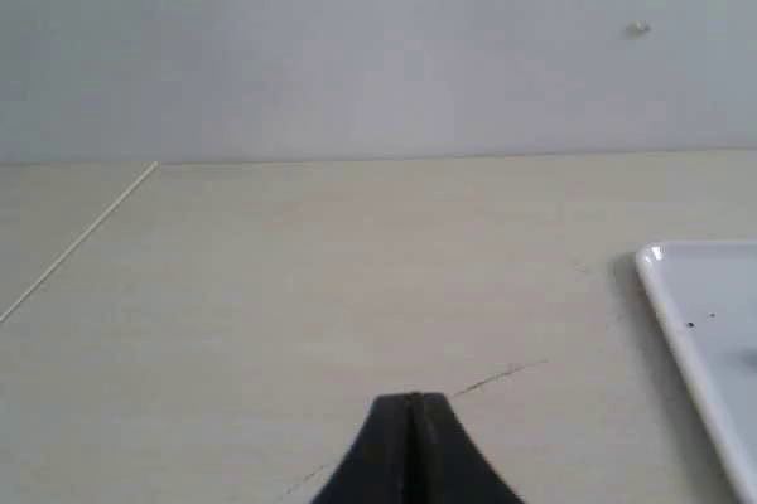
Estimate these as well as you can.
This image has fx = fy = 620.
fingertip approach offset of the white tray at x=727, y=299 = 296 millimetres
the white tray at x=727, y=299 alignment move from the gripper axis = 222 millimetres right; 95 millimetres down
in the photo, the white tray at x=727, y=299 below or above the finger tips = above
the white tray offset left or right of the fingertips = 222 millimetres right
